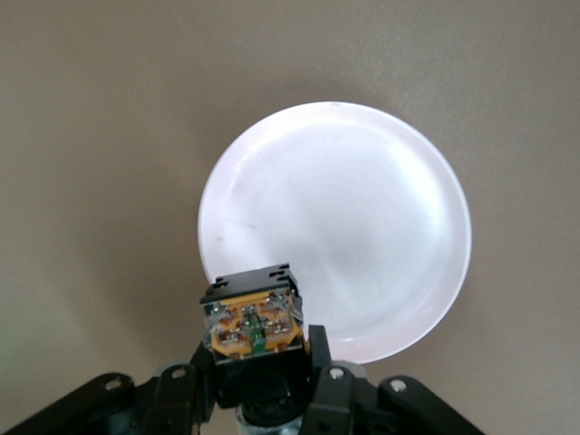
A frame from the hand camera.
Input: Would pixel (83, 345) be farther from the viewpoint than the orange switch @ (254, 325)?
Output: yep
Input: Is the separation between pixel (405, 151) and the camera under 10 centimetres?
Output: nope
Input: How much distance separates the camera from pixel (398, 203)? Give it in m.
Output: 0.235 metres
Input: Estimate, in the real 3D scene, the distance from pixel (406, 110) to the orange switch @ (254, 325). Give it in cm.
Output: 17.2 centimetres
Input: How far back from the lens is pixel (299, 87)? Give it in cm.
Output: 24.1 centimetres
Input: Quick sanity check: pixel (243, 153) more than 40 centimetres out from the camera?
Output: nope
